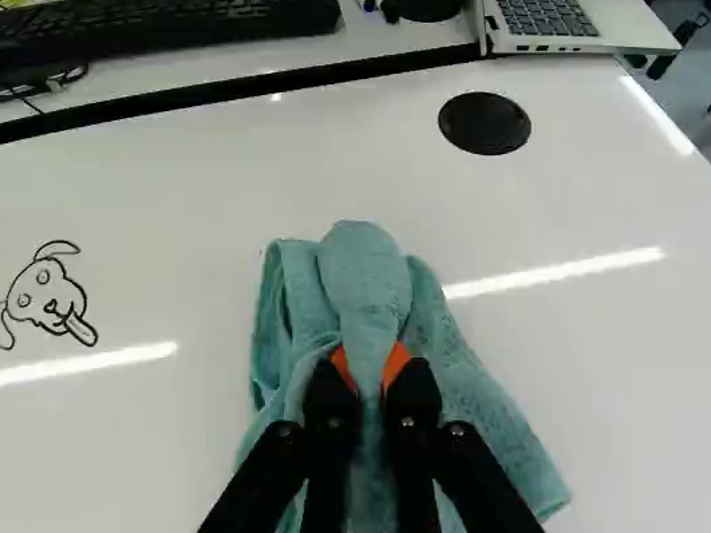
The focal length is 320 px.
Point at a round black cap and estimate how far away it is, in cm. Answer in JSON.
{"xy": [484, 123], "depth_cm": 31.4}
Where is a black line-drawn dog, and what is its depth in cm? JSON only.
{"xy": [48, 297], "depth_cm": 24.1}
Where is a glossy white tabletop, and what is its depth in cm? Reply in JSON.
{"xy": [130, 482], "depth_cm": 18.8}
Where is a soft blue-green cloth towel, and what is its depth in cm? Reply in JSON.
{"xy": [364, 275], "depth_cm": 16.6}
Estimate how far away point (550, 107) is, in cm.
32.5
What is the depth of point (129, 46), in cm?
34.4
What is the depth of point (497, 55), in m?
0.363
